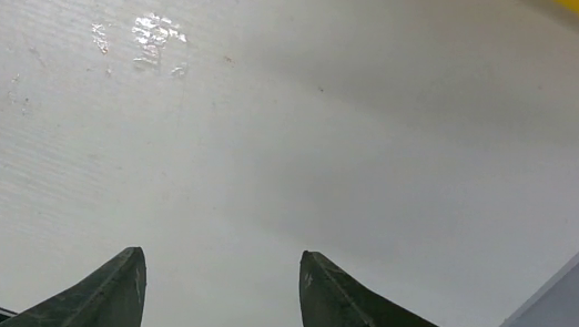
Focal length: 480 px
Q1. Estimate the distance that separates the surface at (39, 67) and the surface at (275, 119). Roughly is fine.
A1. approximately 12 cm

Q2. If I'm looking through this camera, how far away is the surface at (3, 214)? Roughly is fine.
A2. approximately 27 cm

Q3. Now determine: the surface at (343, 80) or the surface at (420, 228), which is farther from the camera?
A3. the surface at (420, 228)

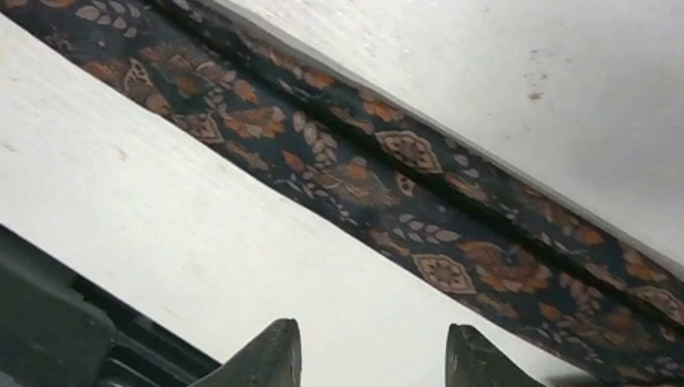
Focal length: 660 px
Q4. Estimate the distance that separates the surface at (588, 176) and the surface at (525, 289). Roughly is fine.
A4. approximately 5 cm

Q5. If I'm looking through this camera, how far away is the surface at (421, 273)? Roughly is fine.
A5. approximately 22 cm

Q6. Now determine: the surface at (470, 48) or the surface at (82, 95), which is farther from the camera?
A6. the surface at (82, 95)

